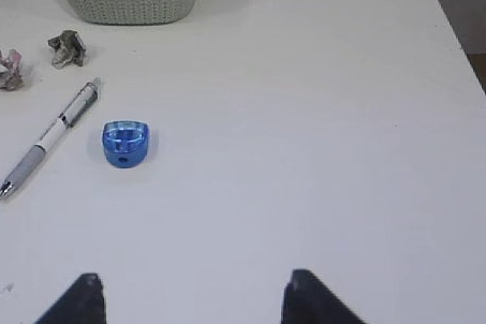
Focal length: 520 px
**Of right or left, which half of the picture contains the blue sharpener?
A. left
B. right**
A

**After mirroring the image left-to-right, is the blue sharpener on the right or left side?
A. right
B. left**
A

